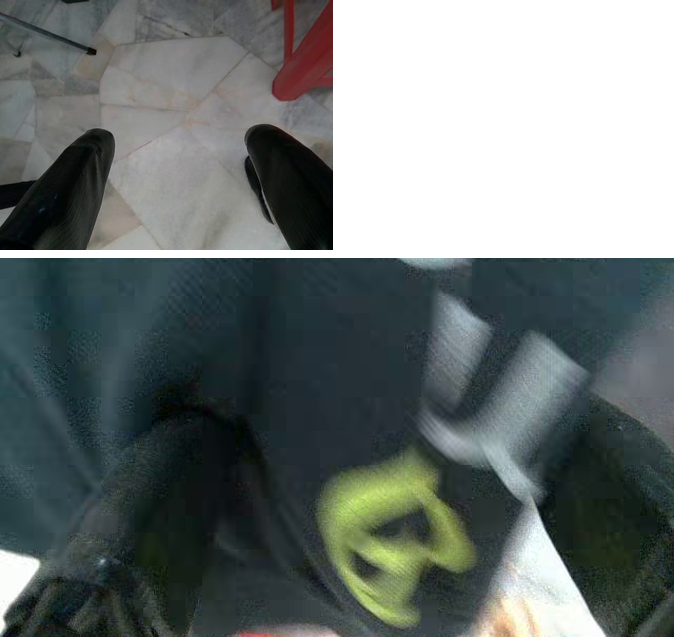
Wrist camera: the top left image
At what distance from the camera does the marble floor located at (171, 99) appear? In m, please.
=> 0.703
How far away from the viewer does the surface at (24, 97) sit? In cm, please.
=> 91.2
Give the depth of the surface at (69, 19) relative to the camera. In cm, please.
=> 88.4
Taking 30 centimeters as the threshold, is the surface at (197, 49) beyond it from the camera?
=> yes
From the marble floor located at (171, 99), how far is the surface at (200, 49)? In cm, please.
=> 19.2
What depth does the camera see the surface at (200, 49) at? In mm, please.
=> 699
